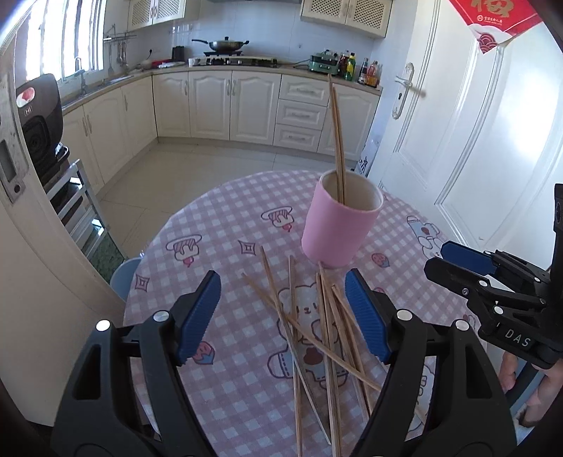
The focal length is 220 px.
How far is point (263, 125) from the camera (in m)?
1.778
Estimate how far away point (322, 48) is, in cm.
164.5
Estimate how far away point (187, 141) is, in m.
1.916
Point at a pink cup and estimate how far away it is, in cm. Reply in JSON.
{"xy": [335, 232], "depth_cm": 24.1}
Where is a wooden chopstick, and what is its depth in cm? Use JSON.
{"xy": [276, 302], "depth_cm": 23.7}
